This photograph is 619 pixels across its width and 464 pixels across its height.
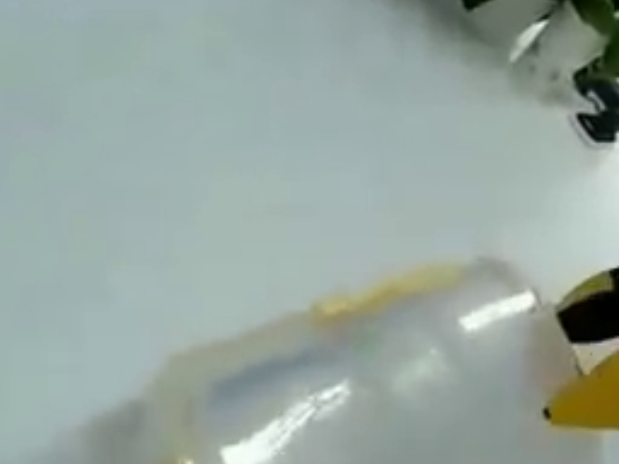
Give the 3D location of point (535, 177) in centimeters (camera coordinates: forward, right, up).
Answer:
(40.5, 19.0, 5.0)

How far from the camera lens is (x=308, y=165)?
28.2 centimetres

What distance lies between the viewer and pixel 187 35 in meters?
0.299

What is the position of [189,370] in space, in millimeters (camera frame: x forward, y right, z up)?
(191, -47, -53)

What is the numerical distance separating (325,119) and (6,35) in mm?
198

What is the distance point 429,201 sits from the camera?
0.315 metres

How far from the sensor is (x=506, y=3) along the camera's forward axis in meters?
0.527

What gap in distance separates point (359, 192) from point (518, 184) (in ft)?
0.551

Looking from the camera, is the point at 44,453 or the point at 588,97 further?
the point at 588,97

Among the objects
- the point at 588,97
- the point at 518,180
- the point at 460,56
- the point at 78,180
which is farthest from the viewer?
the point at 588,97

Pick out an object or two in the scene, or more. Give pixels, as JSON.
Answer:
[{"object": "clear plastic container", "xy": [368, 455]}]

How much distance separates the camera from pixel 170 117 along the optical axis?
0.256 meters

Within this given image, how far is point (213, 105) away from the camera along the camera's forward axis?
0.275 metres

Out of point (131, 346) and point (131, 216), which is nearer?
point (131, 346)

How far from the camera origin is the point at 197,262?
0.218 metres

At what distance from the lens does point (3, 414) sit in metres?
0.149

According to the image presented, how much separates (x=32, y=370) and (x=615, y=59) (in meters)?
0.617

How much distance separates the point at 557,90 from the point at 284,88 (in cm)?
41.4
